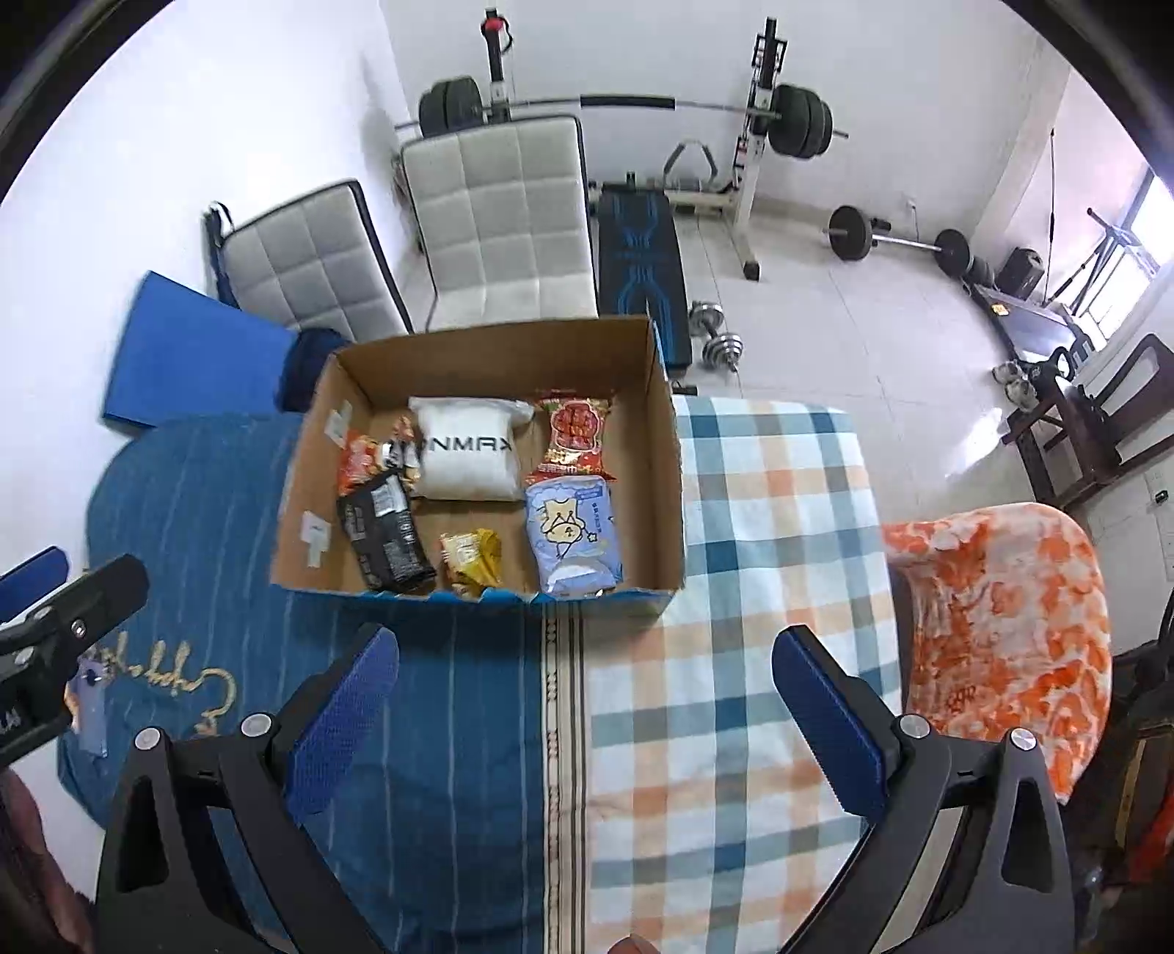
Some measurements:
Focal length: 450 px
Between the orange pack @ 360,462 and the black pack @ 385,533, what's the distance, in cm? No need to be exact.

Around 8 centimeters

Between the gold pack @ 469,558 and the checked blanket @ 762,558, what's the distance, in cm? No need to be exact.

Around 27 centimeters

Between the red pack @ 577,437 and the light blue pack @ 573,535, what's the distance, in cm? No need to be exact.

Around 10 centimeters

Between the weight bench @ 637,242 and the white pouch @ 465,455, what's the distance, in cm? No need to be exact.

Around 139 centimeters

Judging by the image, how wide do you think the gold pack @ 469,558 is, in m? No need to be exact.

Around 0.05 meters

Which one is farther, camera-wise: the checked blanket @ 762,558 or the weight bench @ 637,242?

The weight bench

